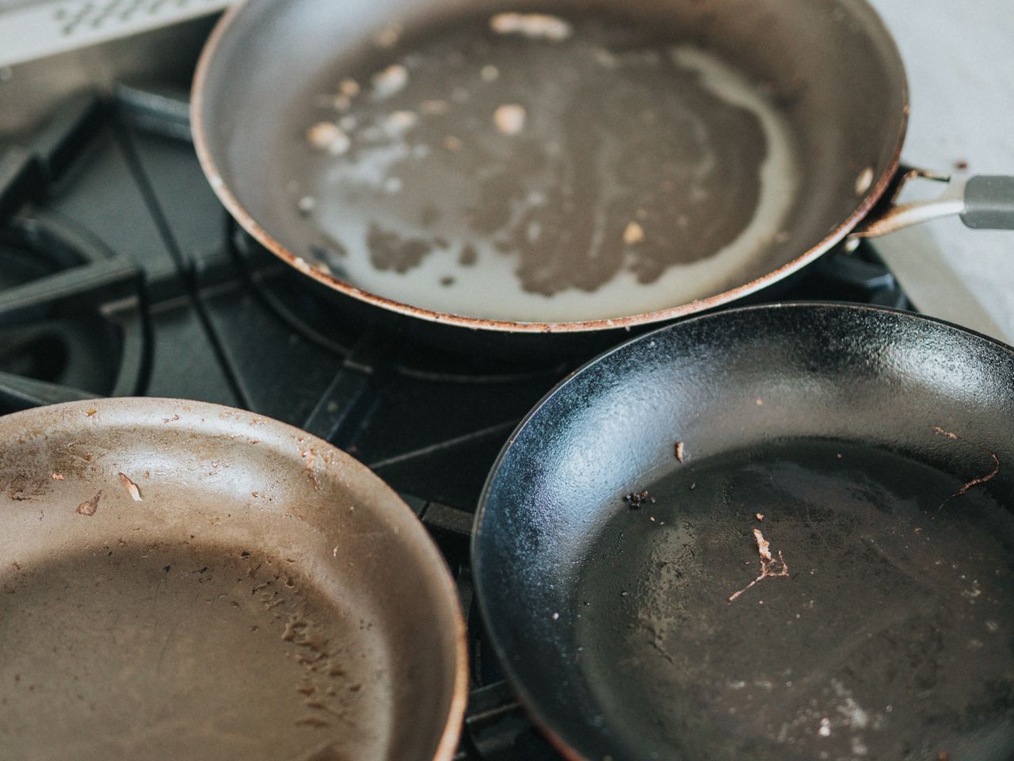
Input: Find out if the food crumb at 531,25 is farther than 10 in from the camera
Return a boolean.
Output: True
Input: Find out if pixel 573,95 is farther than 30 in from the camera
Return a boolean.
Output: False
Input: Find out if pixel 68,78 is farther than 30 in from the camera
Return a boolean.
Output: False
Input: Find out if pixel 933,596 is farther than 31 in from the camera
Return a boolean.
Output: False
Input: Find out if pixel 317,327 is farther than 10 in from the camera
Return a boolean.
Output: True
